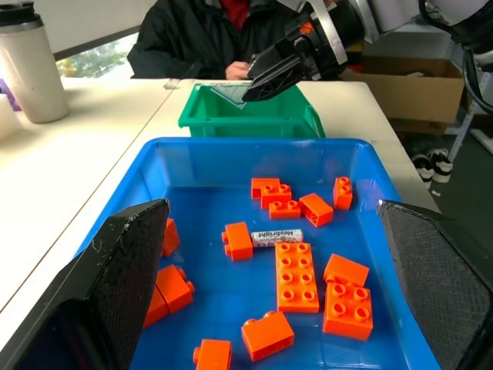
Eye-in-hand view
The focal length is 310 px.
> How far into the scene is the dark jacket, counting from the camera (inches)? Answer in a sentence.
The z-distance from the camera to the dark jacket is 35.0 inches.
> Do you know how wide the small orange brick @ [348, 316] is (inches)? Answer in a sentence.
The real width of the small orange brick @ [348, 316] is roughly 1.2 inches.
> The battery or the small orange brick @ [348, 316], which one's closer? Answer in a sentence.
Measured from the camera, the closer of the small orange brick @ [348, 316] and the battery is the small orange brick.
